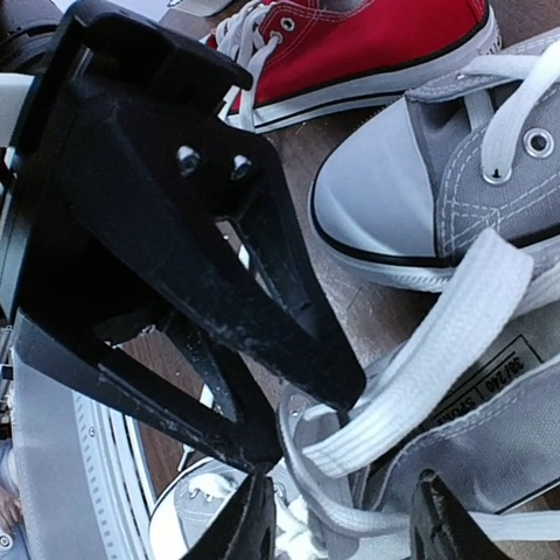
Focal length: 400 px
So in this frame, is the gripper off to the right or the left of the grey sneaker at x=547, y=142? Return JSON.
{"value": "left"}

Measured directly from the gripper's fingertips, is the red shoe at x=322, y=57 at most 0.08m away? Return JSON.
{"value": false}

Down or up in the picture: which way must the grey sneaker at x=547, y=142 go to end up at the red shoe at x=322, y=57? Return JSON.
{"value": "up"}

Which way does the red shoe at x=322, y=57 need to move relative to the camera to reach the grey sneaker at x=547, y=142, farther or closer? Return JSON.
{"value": "closer"}

